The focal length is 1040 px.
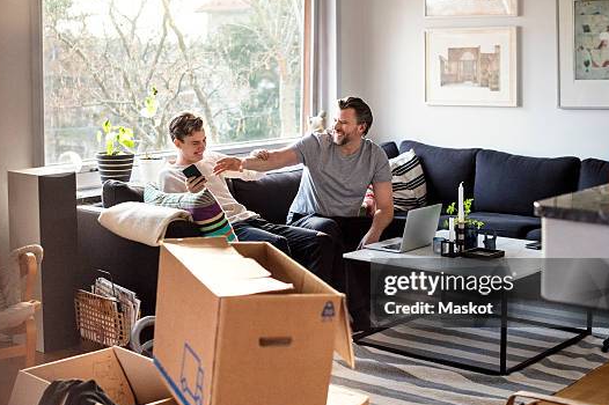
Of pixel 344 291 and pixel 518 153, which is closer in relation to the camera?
pixel 344 291

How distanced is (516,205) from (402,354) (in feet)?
5.36

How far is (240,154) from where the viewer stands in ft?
20.9

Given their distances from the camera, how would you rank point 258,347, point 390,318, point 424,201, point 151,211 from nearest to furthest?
point 258,347 → point 151,211 → point 390,318 → point 424,201

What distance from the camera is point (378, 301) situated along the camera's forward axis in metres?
5.45

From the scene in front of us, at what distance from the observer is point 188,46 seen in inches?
235

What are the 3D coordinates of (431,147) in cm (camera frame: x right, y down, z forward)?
(80, -35, 657)

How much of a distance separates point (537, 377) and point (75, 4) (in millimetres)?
2932

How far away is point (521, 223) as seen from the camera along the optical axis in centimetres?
570

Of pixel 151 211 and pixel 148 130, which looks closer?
pixel 151 211

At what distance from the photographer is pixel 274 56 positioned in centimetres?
665

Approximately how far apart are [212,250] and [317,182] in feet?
7.86

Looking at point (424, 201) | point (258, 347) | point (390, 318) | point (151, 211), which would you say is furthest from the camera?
point (424, 201)

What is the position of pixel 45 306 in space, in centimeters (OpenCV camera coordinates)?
(-119, 48, 476)

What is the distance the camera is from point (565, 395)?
4.21 m

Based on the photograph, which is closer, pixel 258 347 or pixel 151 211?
pixel 258 347

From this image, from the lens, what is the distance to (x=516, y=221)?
5762 mm

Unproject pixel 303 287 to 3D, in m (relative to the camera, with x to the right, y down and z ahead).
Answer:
(0.00, 0.24, 2.92)

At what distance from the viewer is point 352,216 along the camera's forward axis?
5417 millimetres

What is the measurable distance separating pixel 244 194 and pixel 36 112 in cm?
120

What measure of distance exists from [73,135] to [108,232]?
73cm

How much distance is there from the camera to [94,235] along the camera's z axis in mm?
4938

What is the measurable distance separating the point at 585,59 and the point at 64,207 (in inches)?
125
